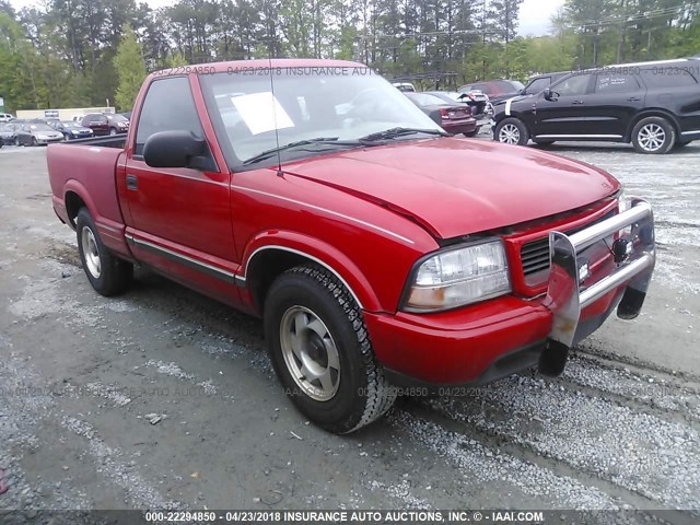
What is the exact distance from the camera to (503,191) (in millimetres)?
2475

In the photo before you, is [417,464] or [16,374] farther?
[16,374]

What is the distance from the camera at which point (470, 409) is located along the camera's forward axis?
2938mm

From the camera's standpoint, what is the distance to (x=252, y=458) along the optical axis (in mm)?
2637

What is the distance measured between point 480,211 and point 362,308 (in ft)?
2.12

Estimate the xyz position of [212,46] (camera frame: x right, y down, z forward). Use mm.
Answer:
(-10434, -16420, 41781)

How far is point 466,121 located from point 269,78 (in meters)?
12.4

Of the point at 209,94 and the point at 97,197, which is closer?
the point at 209,94

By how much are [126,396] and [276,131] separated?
180 centimetres

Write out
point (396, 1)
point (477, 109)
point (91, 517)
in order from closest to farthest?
point (91, 517)
point (477, 109)
point (396, 1)

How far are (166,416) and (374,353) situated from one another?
4.45 ft

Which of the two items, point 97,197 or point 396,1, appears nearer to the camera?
point 97,197

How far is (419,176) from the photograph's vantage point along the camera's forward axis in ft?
8.61

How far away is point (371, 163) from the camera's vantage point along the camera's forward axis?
2865 mm

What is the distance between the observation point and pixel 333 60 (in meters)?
4.14

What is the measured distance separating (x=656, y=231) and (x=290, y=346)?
4704mm

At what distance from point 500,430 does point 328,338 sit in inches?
38.4

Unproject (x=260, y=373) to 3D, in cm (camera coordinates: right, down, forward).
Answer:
(-56, 69, 344)

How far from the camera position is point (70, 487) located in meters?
2.51

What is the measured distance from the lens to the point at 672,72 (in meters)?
10.4

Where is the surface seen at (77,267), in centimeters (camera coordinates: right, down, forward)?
(-297, 5, 597)

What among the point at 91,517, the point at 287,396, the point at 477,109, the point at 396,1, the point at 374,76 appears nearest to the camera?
the point at 91,517

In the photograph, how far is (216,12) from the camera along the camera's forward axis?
131 ft
